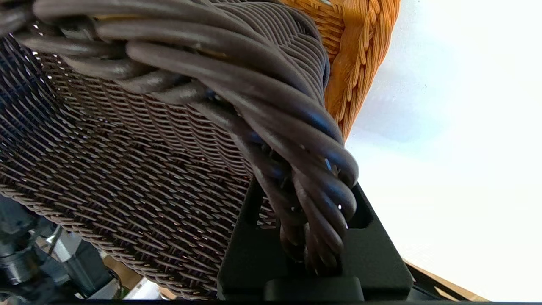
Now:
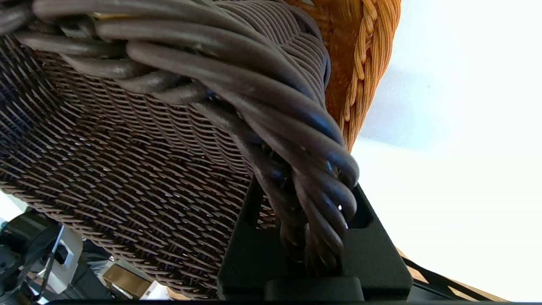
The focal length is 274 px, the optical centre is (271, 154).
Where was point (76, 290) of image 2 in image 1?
[78, 262]
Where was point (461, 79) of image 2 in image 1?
[451, 86]
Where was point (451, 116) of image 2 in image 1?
[441, 120]
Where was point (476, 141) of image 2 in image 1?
[463, 145]
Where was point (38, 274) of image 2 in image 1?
[46, 240]
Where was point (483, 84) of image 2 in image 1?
[471, 91]
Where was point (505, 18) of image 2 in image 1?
[491, 33]
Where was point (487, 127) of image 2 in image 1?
[474, 132]
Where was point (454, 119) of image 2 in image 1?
[444, 123]
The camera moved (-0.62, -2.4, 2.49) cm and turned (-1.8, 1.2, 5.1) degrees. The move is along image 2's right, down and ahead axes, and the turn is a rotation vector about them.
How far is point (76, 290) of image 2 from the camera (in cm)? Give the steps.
In image 1: (78, 262)
Lens distortion: small
Without the rotation = (78, 262) rotated by (1.8, -1.2, -5.1) degrees = (82, 271)
Parallax in y = 271 - 290 = -19 px
Pixels from centre = 271 - 154 = 117 px
Depth = (focal length · move down - pixels from centre · move ahead) / parallax = (274 · (-2.4) - 117 · 2.49) / (-19) = (-657.6 - 291.33) / (-19) = -948.93 / (-19) = 49.9 cm
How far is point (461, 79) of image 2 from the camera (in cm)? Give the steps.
In image 1: (451, 86)
Lens distortion: small
Without the rotation = (451, 86) rotated by (1.8, -1.2, -5.1) degrees = (437, 62)
Parallax in x = 437 - 461 = -24 px
Pixels from centre = 437 - 271 = 166 px
Depth = (focal length · move right - pixels from centre · move ahead) / parallax = (274 · (-0.62) - 166 · 2.49) / (-24) = (-169.88 - 413.34) / (-24) = -583.22 / (-24) = 24.3 cm
